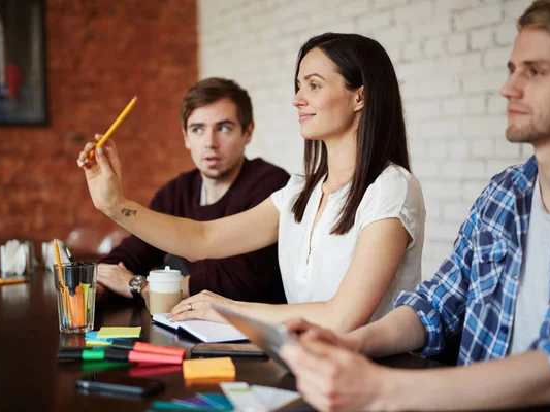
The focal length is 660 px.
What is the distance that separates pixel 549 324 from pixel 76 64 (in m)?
4.01

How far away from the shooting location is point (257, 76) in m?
4.29

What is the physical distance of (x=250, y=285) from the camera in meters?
2.06

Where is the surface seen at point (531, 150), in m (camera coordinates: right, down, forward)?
(0.97, -0.21, 2.46)

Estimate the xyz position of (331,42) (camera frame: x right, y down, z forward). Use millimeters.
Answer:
(148, -426, 1711)

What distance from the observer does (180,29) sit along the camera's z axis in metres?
4.87

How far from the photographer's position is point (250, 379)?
3.52 ft

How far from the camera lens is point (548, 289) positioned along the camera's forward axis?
1.18m

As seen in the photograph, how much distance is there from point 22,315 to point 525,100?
1.25 meters

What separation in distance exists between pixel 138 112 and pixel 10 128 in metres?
0.87

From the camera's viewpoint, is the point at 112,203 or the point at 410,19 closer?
the point at 112,203

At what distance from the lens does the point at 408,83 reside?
303 centimetres

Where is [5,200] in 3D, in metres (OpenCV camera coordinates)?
(-1.75, -0.04, 4.31)

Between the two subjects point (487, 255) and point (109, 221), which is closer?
point (487, 255)

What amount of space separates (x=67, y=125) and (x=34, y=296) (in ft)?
9.10

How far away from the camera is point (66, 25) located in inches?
174

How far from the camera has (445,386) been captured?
0.90m

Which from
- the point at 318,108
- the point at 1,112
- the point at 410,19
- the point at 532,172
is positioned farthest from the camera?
the point at 1,112

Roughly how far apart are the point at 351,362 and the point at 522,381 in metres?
0.24

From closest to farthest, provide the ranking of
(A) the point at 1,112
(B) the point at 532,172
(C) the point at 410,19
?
(B) the point at 532,172, (C) the point at 410,19, (A) the point at 1,112

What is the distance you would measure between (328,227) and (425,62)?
1527 mm

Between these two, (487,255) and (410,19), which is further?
(410,19)

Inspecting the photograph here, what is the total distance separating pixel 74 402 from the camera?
993 mm
